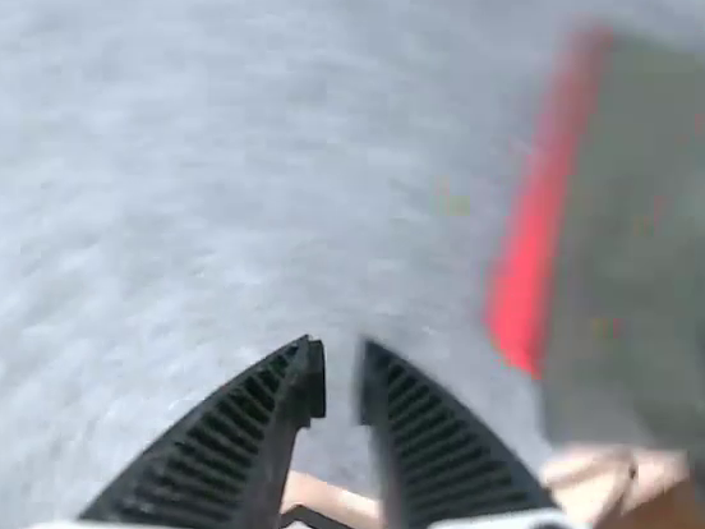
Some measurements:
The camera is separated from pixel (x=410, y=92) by 23.7 centimetres.
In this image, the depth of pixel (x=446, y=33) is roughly 23.2 centimetres.
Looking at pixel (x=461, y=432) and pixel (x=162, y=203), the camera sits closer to pixel (x=461, y=432).
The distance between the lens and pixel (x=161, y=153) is 24.8 centimetres.
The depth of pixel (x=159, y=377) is 27.0 centimetres.
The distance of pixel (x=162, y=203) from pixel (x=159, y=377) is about 8.1 centimetres.
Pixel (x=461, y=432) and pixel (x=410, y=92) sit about 16.9 centimetres from each other.
